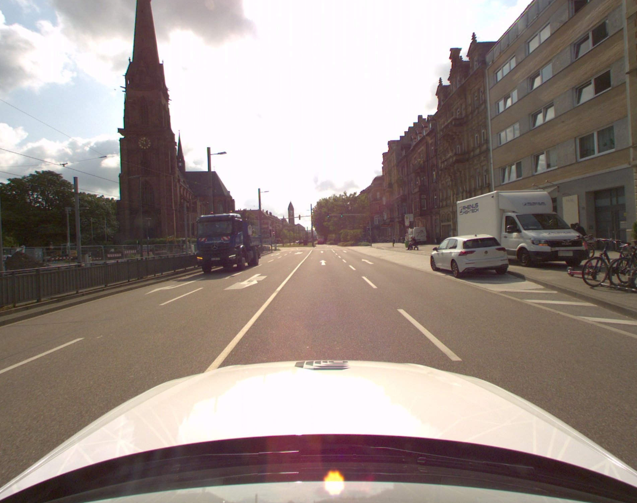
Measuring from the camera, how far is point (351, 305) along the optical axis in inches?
299

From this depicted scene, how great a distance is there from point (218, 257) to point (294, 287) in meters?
10.2

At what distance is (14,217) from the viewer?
63.7 m

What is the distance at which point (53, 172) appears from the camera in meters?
72.4

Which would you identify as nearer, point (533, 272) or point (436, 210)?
point (533, 272)

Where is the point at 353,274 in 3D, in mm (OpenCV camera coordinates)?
(1473, 957, 13899)

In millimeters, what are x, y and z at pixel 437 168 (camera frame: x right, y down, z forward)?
(16331, -11257, 44129)

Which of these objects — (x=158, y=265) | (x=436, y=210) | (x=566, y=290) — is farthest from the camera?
(x=436, y=210)

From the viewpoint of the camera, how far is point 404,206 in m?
59.9

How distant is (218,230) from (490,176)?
25716 mm

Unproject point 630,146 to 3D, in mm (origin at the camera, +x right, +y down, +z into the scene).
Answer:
(16017, -5363, 16583)

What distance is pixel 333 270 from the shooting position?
16.3 m

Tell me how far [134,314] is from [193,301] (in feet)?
5.29

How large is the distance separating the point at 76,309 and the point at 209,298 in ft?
12.2

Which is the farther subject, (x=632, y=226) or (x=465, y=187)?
(x=465, y=187)

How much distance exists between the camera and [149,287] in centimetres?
1340

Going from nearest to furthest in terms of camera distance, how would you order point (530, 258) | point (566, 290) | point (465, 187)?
point (566, 290) → point (530, 258) → point (465, 187)

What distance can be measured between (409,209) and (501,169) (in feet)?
95.6

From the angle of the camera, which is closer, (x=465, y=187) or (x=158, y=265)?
(x=158, y=265)

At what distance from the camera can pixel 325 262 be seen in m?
22.2

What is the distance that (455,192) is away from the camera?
38493 mm

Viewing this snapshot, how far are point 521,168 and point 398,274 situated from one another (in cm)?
1956

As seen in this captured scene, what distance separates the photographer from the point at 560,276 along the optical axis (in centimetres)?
852
